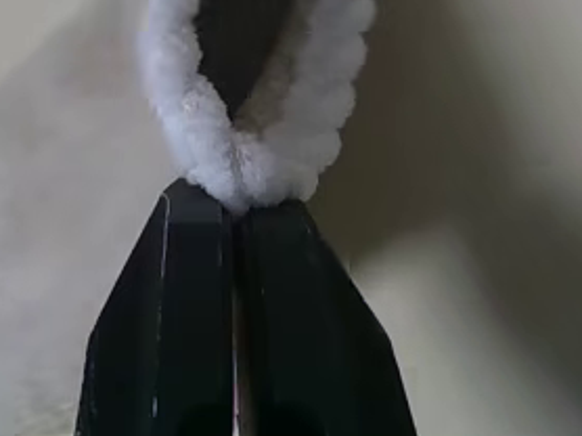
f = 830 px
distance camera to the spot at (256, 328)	9 centimeters
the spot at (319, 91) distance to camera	14 centimeters
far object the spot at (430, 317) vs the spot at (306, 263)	The spot at (430, 317)
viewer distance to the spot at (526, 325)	14 centimeters
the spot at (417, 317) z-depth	16 centimeters
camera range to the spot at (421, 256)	16 centimeters
